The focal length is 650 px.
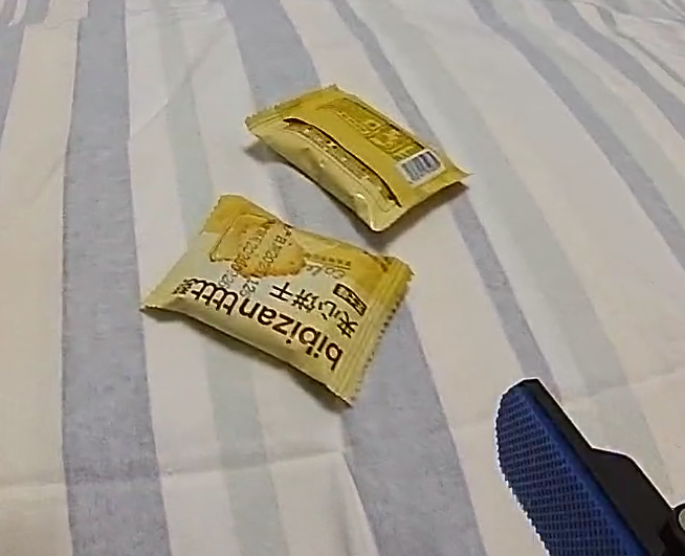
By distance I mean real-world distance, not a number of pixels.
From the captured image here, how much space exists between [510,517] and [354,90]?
20.3 cm

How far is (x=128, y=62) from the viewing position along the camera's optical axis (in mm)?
296

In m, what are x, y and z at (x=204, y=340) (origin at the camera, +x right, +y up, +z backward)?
(-0.043, -0.020, -0.202)

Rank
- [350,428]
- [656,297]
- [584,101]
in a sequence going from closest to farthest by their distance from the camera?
1. [350,428]
2. [656,297]
3. [584,101]

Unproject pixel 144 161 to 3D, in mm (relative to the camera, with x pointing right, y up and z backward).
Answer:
(-80, 47, -250)

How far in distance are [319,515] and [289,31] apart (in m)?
0.252

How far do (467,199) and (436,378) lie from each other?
85 millimetres

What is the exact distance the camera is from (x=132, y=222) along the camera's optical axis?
9.00 inches

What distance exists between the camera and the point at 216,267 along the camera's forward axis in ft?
0.668

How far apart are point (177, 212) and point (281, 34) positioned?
0.466 ft

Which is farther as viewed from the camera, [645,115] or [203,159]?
[645,115]

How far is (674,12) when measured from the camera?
596mm

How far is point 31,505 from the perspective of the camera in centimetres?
15.9

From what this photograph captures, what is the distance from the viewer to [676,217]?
273mm

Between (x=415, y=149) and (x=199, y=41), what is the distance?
0.138 m

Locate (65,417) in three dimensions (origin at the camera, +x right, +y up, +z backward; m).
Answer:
(-0.081, -0.043, -0.177)

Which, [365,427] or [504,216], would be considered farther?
[504,216]

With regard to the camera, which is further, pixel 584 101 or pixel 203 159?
pixel 584 101

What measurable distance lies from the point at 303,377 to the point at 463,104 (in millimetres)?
171

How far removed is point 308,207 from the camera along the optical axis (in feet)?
0.800

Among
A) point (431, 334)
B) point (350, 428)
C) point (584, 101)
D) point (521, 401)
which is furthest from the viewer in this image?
point (584, 101)

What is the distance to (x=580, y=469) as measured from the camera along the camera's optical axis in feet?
0.296

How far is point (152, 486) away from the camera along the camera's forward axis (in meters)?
0.170
